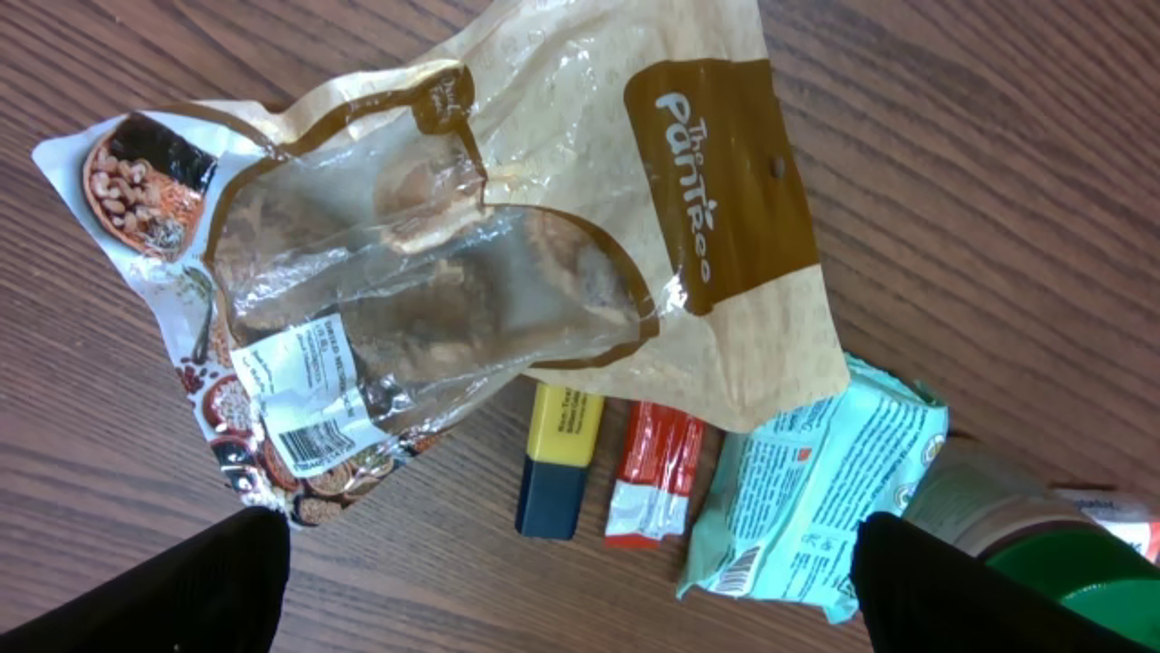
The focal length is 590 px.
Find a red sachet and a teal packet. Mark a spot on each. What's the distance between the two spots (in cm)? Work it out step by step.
Red sachet: at (655, 476), depth ≈ 22.7 cm
Teal packet: at (818, 499), depth ≈ 21.8 cm
Offset across the image ≈ 6.0 cm
Depth offset = 22.7 − 21.8 = 0.9 cm
Distance = √(offset across the image² + depth offset²) = √(6.0² + 0.9²) = 6.1 cm
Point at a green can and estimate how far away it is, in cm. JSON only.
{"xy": [1041, 534], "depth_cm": 18.2}
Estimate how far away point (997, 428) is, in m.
0.241
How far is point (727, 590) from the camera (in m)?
0.238
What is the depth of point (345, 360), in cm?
18.3
